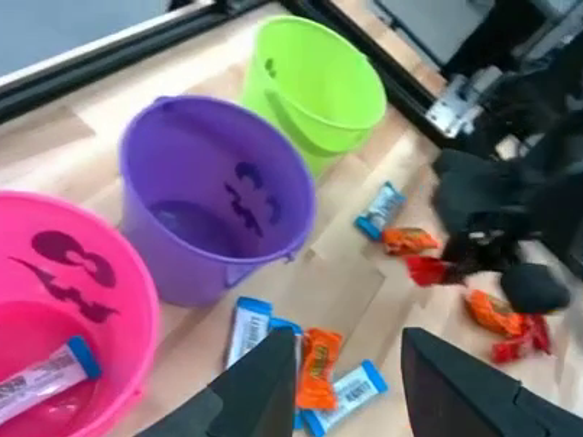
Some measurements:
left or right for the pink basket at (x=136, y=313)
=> Left.
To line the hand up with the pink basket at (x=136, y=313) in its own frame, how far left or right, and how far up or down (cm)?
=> Left by 11.6 centimeters; down by 7.0 centimeters.
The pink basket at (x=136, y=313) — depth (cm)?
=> Approximately 28.6 centimeters.
